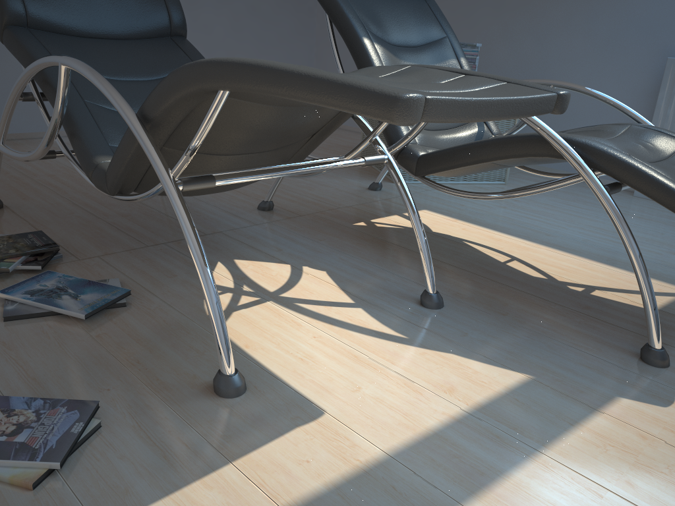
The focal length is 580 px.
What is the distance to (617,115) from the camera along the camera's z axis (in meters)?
3.62

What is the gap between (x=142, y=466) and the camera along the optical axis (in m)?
1.08

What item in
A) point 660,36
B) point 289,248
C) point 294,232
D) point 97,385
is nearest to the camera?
point 97,385

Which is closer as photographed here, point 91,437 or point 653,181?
point 91,437

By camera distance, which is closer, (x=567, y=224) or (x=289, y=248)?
(x=289, y=248)

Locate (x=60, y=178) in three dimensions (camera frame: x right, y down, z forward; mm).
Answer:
(-1410, -378, 2982)

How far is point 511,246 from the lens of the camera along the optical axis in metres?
2.46

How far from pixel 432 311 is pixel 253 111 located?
80cm

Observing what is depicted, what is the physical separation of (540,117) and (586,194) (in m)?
0.75

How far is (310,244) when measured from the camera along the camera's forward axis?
2.30m

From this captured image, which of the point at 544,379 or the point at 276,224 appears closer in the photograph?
the point at 544,379

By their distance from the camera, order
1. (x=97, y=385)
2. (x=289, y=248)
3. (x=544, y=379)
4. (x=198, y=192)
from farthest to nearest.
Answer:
1. (x=289, y=248)
2. (x=198, y=192)
3. (x=544, y=379)
4. (x=97, y=385)

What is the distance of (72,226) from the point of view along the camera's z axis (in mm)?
2300

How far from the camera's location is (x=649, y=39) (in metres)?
3.42

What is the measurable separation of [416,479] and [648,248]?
196 cm

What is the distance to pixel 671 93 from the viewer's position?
328 centimetres

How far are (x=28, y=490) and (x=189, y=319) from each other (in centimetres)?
68

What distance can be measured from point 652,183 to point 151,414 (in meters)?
1.37

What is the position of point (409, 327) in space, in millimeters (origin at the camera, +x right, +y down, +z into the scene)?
(208, 215, 1684)

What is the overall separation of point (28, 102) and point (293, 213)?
90.7 inches

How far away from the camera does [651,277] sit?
222 cm

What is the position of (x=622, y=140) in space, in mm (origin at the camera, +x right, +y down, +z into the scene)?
(945, -375, 1938)

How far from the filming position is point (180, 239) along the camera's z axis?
225cm
